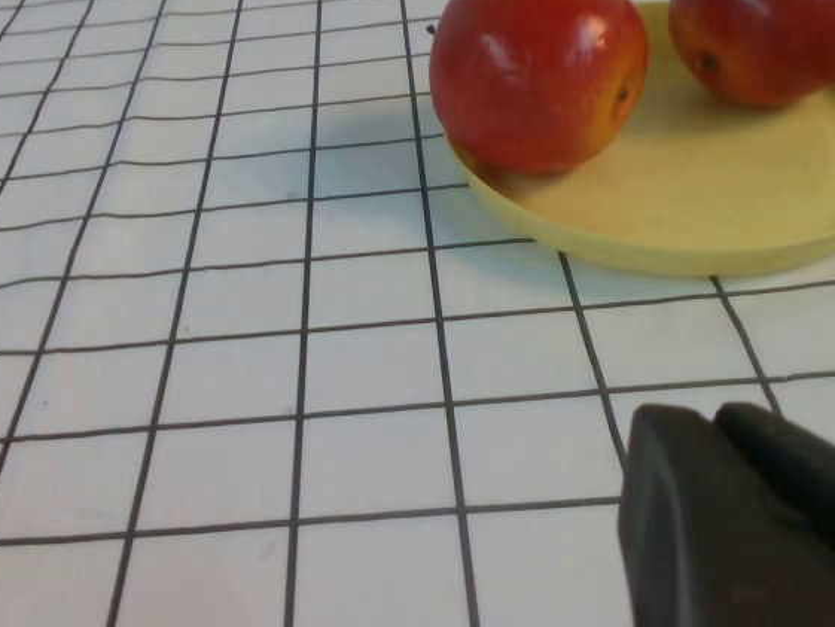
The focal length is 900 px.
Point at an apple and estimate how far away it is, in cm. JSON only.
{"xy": [539, 60], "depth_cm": 32.0}
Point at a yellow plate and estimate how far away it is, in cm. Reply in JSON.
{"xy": [707, 186], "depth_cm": 35.0}
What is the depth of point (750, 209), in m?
0.338
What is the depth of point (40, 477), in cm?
28.9
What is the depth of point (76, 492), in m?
0.283
